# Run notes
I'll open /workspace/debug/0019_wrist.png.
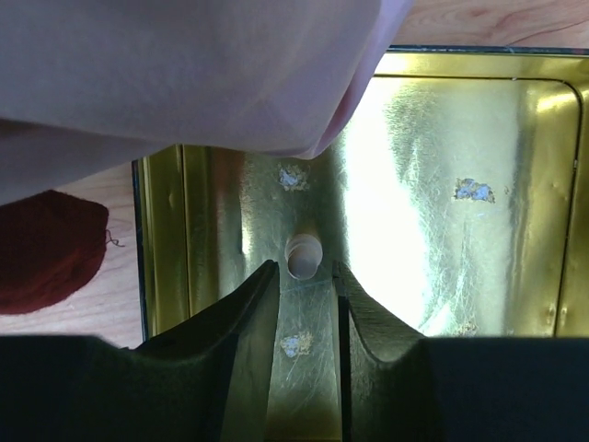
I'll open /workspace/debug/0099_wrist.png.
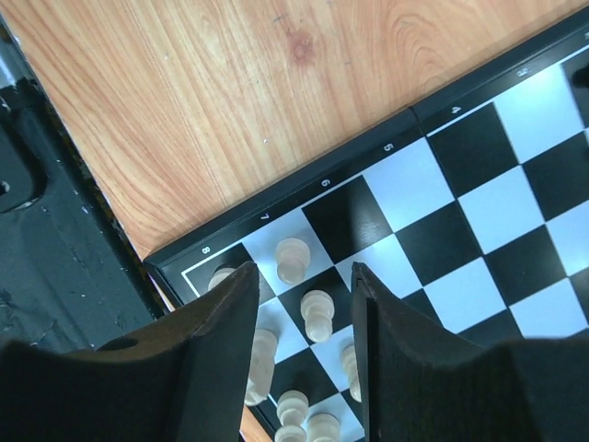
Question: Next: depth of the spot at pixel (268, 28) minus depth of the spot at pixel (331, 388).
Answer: -2.8 cm

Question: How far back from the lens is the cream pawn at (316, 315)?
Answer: 18.1 cm

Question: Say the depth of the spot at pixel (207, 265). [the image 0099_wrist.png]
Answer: 18.8 cm

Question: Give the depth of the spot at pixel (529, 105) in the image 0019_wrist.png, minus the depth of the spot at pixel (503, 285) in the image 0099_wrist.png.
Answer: -2.5 cm

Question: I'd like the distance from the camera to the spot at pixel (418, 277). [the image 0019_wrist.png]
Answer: 17.6 cm

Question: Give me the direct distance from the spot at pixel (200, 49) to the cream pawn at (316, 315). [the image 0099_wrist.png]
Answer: 13.0 cm

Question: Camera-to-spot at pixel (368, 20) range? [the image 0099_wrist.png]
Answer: 17.2 cm

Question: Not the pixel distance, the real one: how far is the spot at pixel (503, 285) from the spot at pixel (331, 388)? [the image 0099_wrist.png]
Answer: 10.1 cm

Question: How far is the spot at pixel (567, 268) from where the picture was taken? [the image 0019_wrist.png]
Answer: 16.8 cm

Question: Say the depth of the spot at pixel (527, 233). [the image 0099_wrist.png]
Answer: 17.8 cm

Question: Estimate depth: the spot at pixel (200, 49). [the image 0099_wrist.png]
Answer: 17.8 cm

